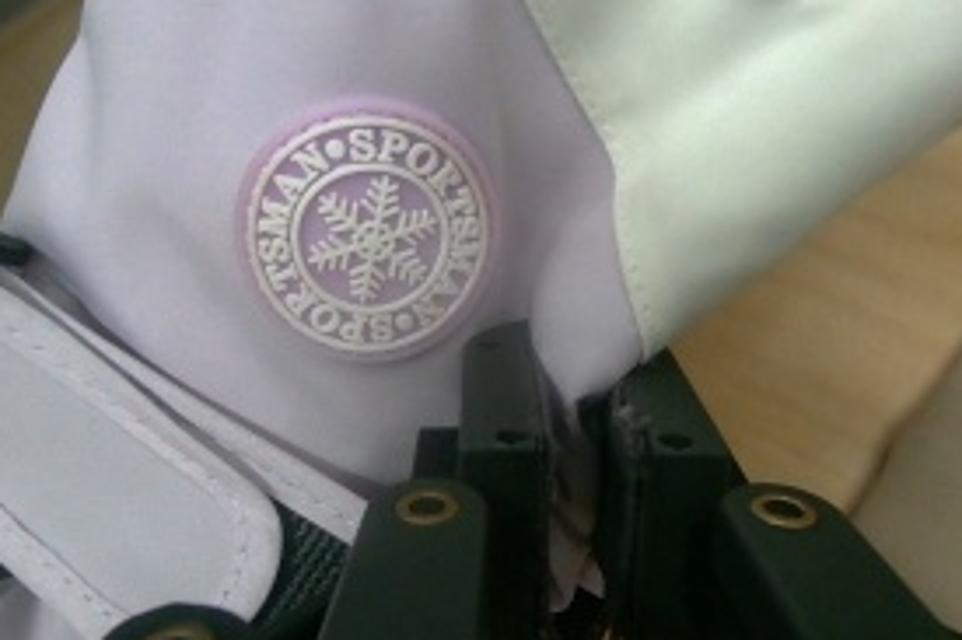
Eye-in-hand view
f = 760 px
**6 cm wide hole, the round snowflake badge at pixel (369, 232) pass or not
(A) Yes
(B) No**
(A) Yes

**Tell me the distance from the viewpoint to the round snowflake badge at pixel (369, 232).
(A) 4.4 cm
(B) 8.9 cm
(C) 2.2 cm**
(B) 8.9 cm

